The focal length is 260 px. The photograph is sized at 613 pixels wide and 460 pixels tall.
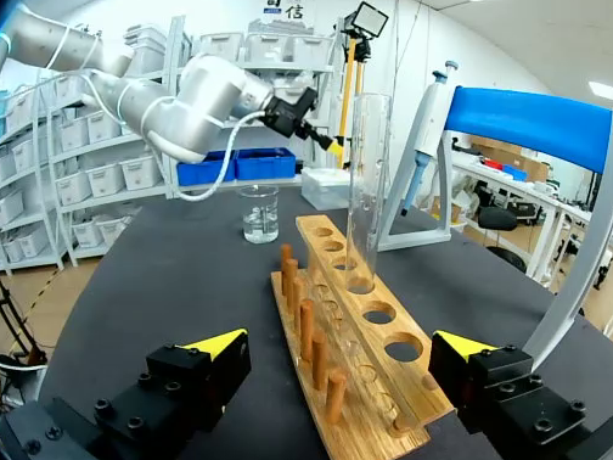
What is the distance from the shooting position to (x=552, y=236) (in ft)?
3.692

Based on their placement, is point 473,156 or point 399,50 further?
point 399,50

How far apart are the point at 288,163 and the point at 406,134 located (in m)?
1.552

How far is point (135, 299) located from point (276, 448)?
25.3cm

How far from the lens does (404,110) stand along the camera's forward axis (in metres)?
2.395

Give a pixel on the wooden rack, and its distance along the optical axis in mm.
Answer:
(354, 363), 188 mm

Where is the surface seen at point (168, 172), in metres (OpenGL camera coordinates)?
(-0.992, 0.415, -1.609)

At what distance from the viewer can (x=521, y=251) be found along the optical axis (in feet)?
5.335

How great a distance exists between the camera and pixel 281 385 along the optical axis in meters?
0.184

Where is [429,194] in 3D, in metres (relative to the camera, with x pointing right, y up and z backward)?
(1.319, 0.405, -2.528)

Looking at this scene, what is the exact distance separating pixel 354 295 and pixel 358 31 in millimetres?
1812

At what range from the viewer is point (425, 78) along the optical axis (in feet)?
7.502

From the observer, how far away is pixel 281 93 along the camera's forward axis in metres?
1.538

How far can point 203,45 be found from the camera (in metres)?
1.302

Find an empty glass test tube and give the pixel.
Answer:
(366,185)

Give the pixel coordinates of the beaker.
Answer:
(258,213)

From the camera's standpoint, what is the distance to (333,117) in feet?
5.673

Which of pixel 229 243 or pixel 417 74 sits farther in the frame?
pixel 417 74

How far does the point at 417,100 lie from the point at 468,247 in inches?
103.33

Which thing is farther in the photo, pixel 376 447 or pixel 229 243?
pixel 229 243
